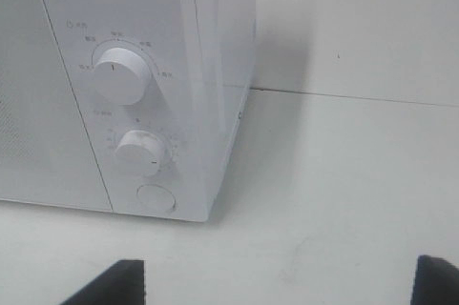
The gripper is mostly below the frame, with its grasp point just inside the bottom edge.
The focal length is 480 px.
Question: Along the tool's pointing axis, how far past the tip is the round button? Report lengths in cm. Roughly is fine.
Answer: 29

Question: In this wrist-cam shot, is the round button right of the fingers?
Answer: No.

